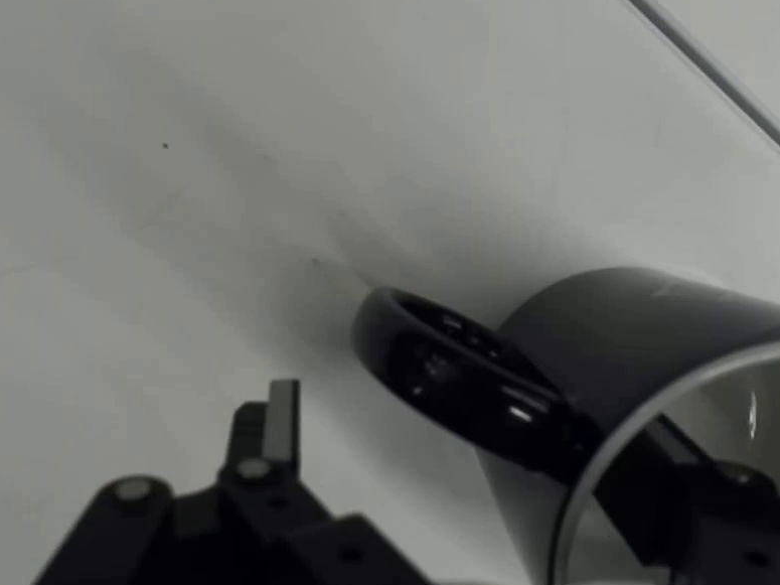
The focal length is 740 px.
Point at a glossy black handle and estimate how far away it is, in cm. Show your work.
Position in the image: (453, 371)
Endpoints: (358, 316), (573, 439)
Size in the image = sqrt((573 - 358)^2 + (439 - 316)^2) = 248 px
True size ≈ 5.0 cm
Depth = focal length * true size / size in the image = 740 * 5.0 / 248 = 14.9 cm
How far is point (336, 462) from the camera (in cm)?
22.8
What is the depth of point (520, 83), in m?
0.203
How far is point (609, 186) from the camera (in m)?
0.206
